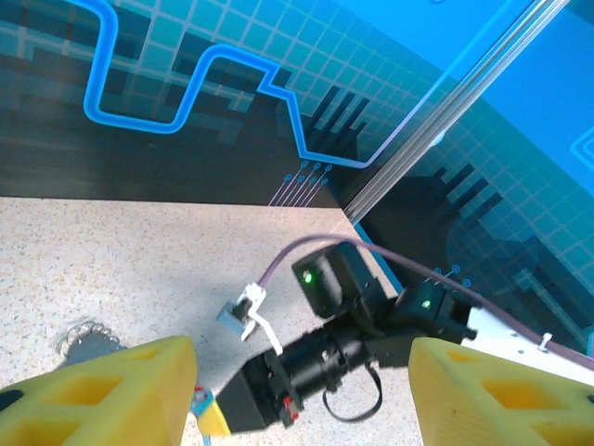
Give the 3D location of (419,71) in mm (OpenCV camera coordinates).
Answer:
(229, -283, 673)

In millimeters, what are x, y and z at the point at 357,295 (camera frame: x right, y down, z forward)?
(58, 69, 342)

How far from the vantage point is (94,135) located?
0.475m

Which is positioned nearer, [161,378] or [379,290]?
[161,378]

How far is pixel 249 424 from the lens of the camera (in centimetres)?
33.3

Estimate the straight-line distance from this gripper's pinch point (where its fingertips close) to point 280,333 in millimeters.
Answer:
510

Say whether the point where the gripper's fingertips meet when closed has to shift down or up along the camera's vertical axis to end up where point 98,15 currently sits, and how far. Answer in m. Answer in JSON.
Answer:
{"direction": "up", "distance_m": 0.251}

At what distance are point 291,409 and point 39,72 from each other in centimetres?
43.6

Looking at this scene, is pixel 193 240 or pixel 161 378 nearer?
pixel 161 378

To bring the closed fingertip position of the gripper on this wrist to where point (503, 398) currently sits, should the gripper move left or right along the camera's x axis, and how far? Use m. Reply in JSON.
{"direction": "right", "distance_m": 0.040}

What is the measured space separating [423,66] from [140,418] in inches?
28.93

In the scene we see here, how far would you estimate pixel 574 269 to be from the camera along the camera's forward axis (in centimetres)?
63.8

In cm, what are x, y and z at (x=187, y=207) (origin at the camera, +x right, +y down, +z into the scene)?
(-19.8, -2.7, 65.6)

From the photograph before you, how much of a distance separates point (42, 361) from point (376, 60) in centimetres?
62.6

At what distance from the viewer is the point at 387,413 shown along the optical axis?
58.9 cm

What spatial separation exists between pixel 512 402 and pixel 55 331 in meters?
0.472

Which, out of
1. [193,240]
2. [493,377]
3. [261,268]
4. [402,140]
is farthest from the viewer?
[402,140]

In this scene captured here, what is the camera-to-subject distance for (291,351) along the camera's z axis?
355mm

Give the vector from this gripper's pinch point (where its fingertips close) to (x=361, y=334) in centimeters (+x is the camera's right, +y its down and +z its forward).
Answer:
(6.3, 7.7, 26.5)

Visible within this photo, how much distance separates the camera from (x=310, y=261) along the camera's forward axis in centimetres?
35.8

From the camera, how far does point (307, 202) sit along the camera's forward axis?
861 mm

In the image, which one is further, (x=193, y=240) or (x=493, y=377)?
(x=193, y=240)

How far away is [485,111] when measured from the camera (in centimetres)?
74.3

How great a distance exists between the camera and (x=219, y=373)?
48.2cm

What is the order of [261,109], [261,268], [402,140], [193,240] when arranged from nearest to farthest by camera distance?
[261,109]
[193,240]
[261,268]
[402,140]

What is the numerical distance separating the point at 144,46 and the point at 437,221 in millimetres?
675

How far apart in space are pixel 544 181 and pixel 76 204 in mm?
804
